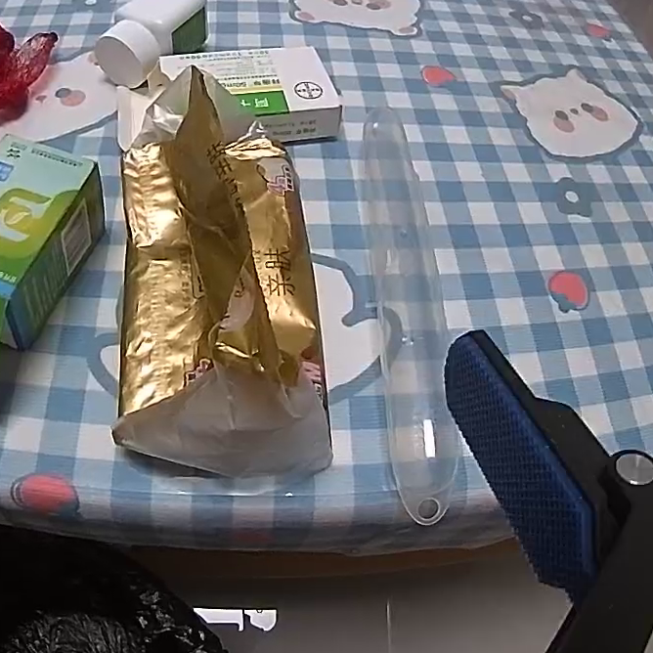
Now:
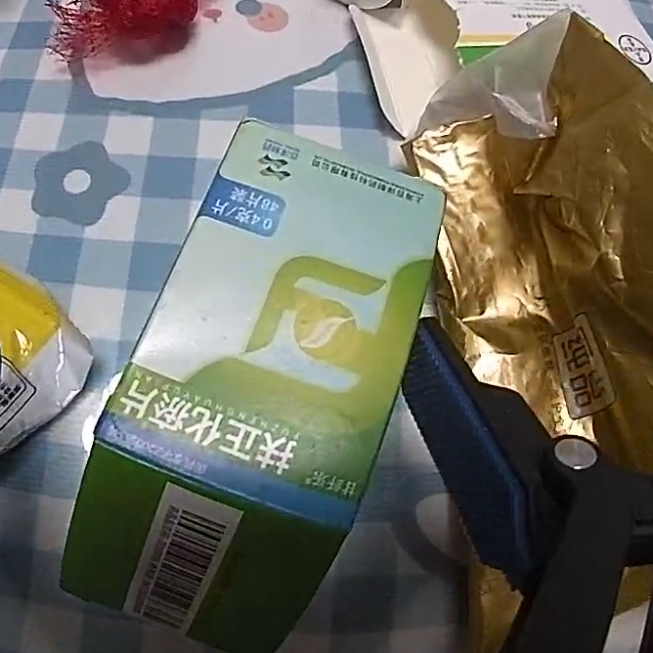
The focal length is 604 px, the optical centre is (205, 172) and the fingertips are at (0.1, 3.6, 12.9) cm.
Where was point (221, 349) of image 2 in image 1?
out of view
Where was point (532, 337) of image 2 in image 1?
[176, 254]
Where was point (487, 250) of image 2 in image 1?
[155, 208]
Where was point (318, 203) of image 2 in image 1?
[28, 167]
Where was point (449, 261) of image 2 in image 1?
[132, 213]
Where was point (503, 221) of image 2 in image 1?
[170, 194]
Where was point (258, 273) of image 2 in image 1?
out of view
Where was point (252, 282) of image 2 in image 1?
out of view
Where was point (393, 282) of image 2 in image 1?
[54, 199]
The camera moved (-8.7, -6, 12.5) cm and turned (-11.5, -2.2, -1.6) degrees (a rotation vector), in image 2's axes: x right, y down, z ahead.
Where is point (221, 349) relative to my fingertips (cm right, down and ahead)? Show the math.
Same point in image 1: out of view, so can't triangulate
Estimated depth ≈ 10.5 cm
Right of the camera = (x − centre x) × depth ÷ focal length = (221 − 205) × 10.5 ÷ 604 = 0.3 cm
Down from the camera = (y − centre y) × depth ÷ focal length = (349 − 172) × 10.5 ÷ 604 = 3.1 cm
From the fingertips = (right, down, depth) − fingertips = (0.3, 3.1, 10.5) − (0.1, 3.6, 12.9) = (0.2, -0.5, -2.4) cm
Is that point where the fingertips would close? maybe
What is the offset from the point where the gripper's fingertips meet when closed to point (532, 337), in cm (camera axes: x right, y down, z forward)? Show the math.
Same point in image 1: (176, 254)
Lens distortion: too large to triangulate
Estimated depth ≈ 13.5 cm
Right of the camera ≈ 8.4 cm
Down from the camera ≈ 4.3 cm
From the fingertips = (right, down, depth) − fingertips = (8.4, 4.3, 13.5) − (0.1, 3.6, 12.9) = (8.3, 0.7, 0.6) cm
Is that point where the fingertips would close? no
